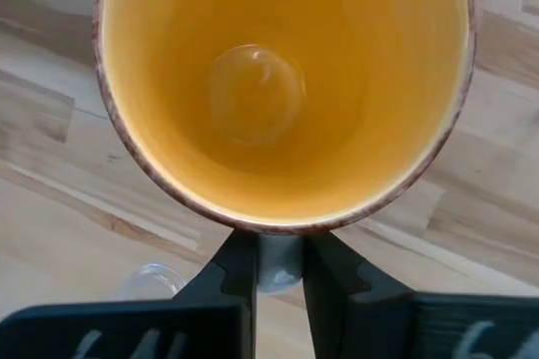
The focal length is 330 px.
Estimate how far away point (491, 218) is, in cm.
24.6
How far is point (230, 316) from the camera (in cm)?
4.1
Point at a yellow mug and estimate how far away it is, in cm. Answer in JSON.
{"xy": [284, 100], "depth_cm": 14.8}
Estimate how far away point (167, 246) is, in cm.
29.5
